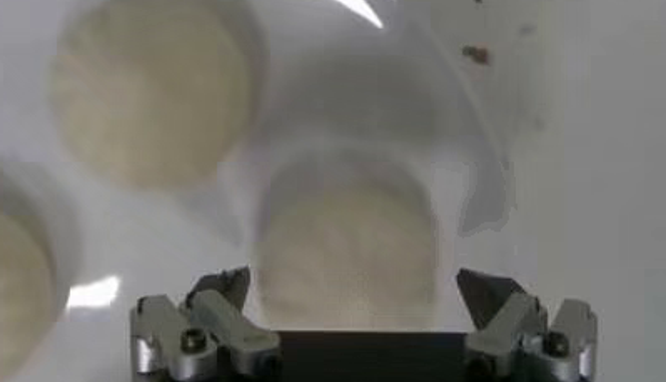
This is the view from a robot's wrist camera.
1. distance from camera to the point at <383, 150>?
259 millimeters.
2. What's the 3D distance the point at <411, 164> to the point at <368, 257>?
49 millimeters.
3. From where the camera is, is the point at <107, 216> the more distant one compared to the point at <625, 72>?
No.
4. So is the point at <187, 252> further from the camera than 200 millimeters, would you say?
Yes.
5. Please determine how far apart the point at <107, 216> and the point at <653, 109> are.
281 millimeters.
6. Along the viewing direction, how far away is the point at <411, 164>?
261 millimeters.
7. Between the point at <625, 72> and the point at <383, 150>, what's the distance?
142 millimeters.
